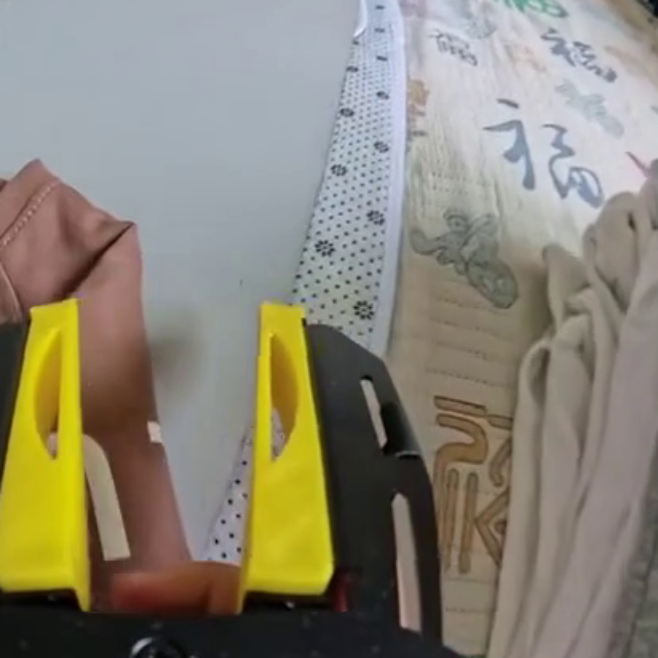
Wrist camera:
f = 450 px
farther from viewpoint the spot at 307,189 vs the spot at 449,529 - The spot at 307,189
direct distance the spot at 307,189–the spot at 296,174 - 15 millimeters
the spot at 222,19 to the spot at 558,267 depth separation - 97 millimeters
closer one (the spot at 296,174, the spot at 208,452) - The spot at 208,452
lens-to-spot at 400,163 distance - 339 millimeters
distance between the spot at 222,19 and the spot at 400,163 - 254 millimeters
